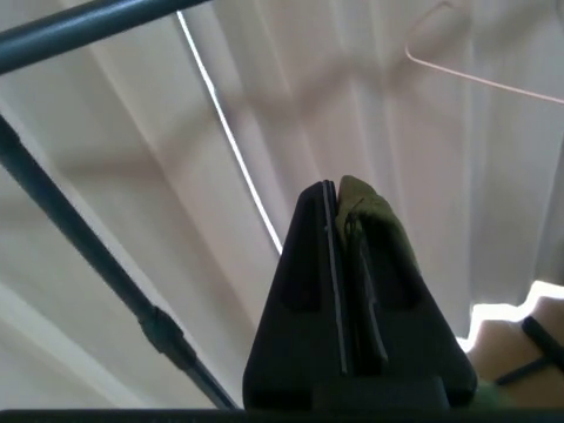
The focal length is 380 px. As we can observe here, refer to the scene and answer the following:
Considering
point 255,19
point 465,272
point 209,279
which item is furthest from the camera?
point 465,272

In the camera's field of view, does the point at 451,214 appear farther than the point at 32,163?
Yes

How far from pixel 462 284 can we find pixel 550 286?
15.21 inches

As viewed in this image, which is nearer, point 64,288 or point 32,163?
point 32,163

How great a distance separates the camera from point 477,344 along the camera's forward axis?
1064 mm

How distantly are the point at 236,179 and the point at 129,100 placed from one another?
17.7 centimetres

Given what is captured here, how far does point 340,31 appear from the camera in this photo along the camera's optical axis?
0.487 meters

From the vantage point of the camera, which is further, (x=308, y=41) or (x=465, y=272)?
(x=465, y=272)

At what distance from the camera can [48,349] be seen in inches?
27.81

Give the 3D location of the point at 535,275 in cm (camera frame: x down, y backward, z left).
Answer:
(17.8, -101.1, -70.1)

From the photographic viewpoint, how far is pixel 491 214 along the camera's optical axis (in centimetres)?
82.6

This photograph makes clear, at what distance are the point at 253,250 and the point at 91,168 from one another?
29.2 cm

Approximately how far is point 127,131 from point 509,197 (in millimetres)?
763

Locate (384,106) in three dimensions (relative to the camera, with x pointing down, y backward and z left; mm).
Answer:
(-167, -592, -162)

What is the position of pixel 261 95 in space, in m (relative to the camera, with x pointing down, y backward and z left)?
(-0.157, -0.516, 0.028)

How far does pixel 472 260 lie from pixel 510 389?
391 mm

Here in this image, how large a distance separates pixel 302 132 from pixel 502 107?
1.213 feet

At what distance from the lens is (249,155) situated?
1.828 ft

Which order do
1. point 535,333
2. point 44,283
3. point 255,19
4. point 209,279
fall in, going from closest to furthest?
1. point 255,19
2. point 44,283
3. point 209,279
4. point 535,333

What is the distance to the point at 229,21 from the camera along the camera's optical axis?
1.486 feet

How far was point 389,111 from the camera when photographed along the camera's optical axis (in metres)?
0.601

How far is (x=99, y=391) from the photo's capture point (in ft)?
2.701

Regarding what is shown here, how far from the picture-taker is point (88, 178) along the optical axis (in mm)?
520
